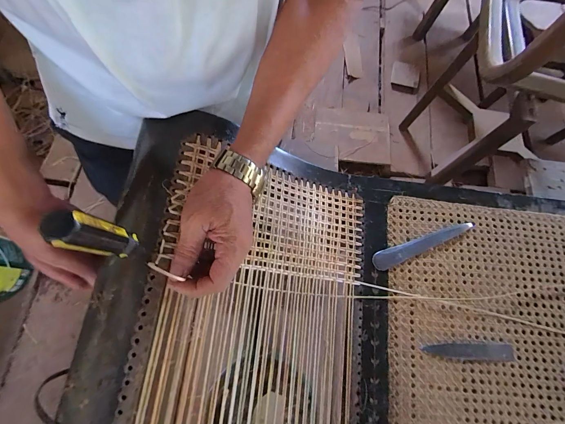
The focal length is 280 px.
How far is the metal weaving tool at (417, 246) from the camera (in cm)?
46.9
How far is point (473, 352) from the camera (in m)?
0.420
